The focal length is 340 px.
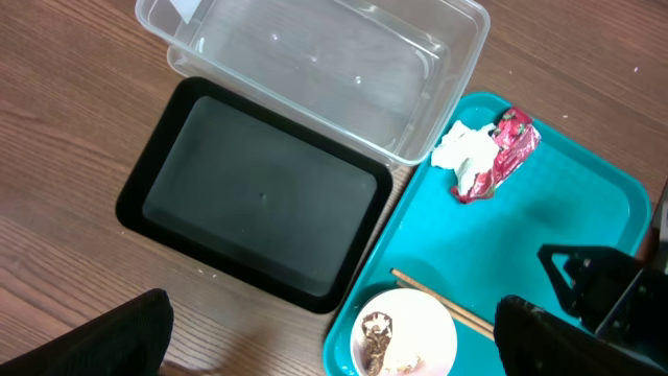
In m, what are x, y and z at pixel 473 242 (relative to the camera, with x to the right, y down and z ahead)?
(0.177, 0.068, 0.434)

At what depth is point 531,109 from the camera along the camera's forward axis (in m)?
0.454

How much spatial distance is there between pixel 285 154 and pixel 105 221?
22.6 cm

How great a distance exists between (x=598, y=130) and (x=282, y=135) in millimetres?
429

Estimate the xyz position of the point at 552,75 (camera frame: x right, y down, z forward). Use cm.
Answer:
(29.8, -15.5, 46.0)

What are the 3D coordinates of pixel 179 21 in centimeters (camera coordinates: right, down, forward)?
(-17.4, -18.7, 37.5)

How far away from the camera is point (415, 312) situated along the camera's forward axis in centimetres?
39.9

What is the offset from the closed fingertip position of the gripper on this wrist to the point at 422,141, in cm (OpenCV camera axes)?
(9.1, -8.3, 25.7)

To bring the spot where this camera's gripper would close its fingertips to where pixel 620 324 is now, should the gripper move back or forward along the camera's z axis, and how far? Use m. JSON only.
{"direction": "forward", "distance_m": 0.163}

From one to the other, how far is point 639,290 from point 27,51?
2.173 feet

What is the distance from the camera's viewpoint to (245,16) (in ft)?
1.394

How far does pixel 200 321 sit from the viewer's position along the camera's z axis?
0.400 m

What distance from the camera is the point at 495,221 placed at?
1.437 feet

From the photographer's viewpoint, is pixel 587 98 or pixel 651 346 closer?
pixel 651 346

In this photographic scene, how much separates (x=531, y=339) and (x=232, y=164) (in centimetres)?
38.1

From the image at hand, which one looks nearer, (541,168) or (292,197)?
(292,197)

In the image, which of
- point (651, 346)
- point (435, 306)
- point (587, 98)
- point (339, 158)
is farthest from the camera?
point (587, 98)

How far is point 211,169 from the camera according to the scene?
41.0cm

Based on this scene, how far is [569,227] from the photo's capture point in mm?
447

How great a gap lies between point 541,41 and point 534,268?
30.9cm

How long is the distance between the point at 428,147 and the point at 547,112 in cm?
24.2

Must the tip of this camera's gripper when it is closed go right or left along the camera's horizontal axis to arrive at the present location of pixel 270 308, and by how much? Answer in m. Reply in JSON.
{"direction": "left", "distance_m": 0.076}

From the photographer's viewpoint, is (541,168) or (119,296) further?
(541,168)

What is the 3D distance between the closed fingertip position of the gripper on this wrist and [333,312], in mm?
338

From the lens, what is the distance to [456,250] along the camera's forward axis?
431 millimetres

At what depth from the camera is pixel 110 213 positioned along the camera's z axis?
39.8 centimetres

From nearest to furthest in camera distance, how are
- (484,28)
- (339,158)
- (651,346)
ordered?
(651,346)
(484,28)
(339,158)
